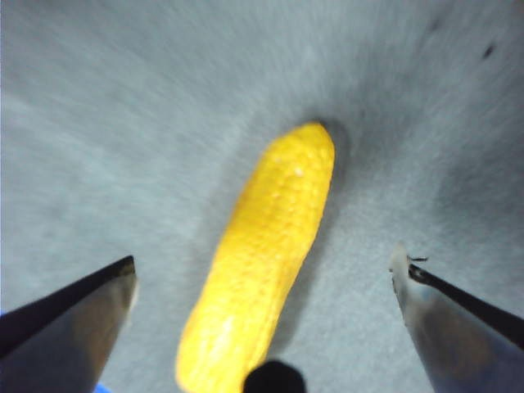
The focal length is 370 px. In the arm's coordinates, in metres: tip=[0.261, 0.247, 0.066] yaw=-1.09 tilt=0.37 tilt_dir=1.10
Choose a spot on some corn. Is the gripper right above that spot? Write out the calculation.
Corn: at (262, 255)
Going straight down, the gripper lands at: (279, 253)
Error right in the image ≈ -0.007 m
Error up in the image ≈ -0.001 m
Image right, in the arm's axes = (cos(yaw), sin(yaw)) = (cos(-1.09), sin(-1.09)) = (0.462, -0.887)
Image up, in the arm's axes = (-sin(yaw), cos(yaw)) = (0.887, 0.462)
Move = error right × image right + error up × image up = -0.007 × (0.462, -0.887) + (-0.001) × (0.887, 0.462) = (-0.004, 0.006) m
Goal = tip + move = (0.261, 0.247) + (-0.004, 0.006) = (0.257, 0.253) m
Length of the move = √((-0.004)² + 0.006²) = 0.007 m
Lined up (within 0.02 m)? 0.007 < 0.02, so yes
